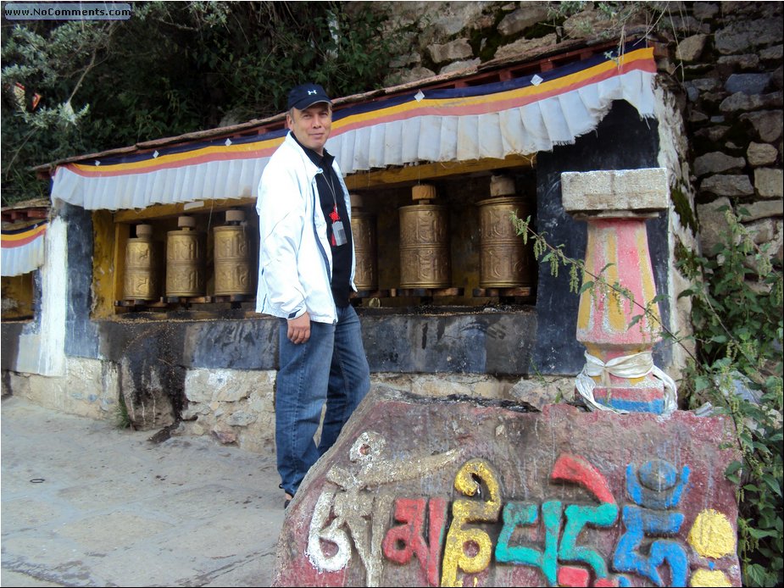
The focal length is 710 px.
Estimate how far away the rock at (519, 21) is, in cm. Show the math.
Edge pixels: (497, 29), (546, 5)
Real span ≈ 34.5 cm
Apparent span = √((546 - 497)² + (29 - 5)²) = 55 px
Distance from the camera = focal length × real span / apparent span = 710 × 34.5 / 55 = 445.4 cm
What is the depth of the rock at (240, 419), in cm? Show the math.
Edge pixels: (227, 420), (257, 417)
Real span ≈ 18.7 cm
Apparent span = √((257 - 227)² + (420 - 417)²) = 30 px
Distance from the camera = focal length × real span / apparent span = 710 × 18.7 / 30 = 442.6 cm
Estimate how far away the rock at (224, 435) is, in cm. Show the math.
Edge pixels: (212, 433), (236, 433)
Real span ≈ 15.5 cm
Apparent span = 236 - 212 = 24 px
Distance from the camera = focal length × real span / apparent span = 710 × 15.5 / 24 = 458.5 cm
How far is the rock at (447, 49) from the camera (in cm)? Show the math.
Edge pixels: (429, 56), (471, 47)
Real span ≈ 29.5 cm
Apparent span = √((471 - 429)² + (56 - 47)²) = 43 px
Distance from the camera = focal length × real span / apparent span = 710 × 29.5 / 43 = 487.1 cm
